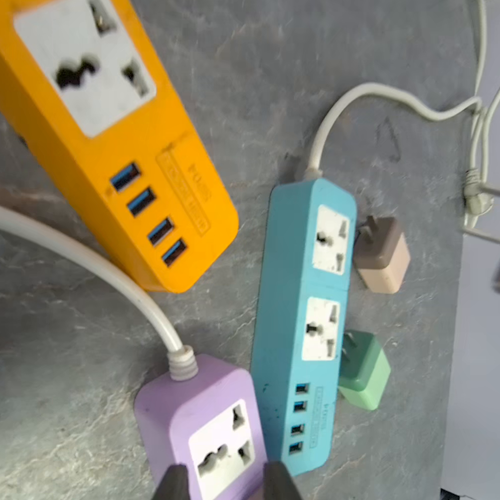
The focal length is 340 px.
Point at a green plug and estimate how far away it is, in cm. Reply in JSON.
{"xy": [365, 370], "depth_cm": 24.5}
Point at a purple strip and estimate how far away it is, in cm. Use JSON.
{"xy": [201, 402], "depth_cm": 14.6}
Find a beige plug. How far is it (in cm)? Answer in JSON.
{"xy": [383, 257], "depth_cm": 25.4}
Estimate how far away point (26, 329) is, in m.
0.13
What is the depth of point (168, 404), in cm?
14.4
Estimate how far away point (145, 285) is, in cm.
14.3
